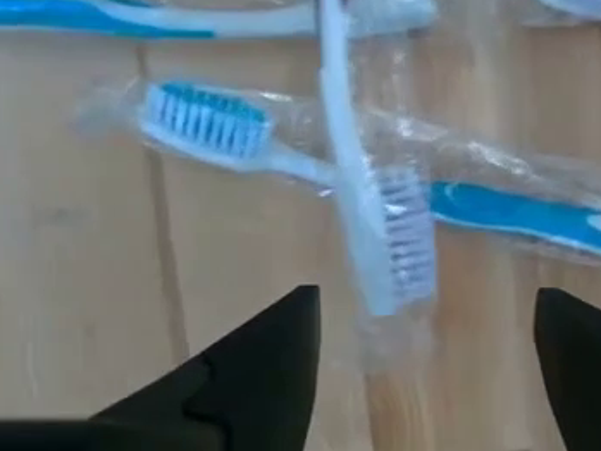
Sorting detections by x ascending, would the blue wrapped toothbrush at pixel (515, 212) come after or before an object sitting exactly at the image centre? After
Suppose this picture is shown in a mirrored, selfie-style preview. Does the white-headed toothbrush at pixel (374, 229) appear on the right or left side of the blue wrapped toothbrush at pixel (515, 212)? Right
